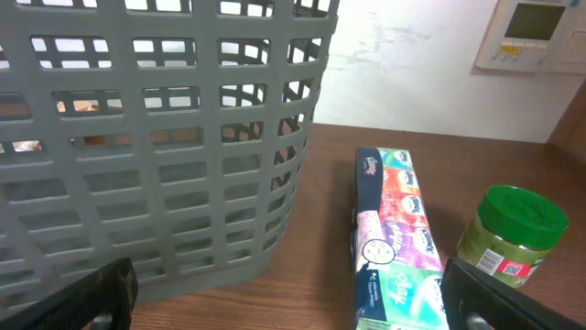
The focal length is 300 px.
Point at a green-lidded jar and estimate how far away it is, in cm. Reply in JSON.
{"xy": [515, 229], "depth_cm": 26.1}
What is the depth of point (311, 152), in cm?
51.1
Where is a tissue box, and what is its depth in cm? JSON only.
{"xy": [396, 258], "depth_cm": 24.5}
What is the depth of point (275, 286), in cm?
28.0
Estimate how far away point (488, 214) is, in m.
0.280
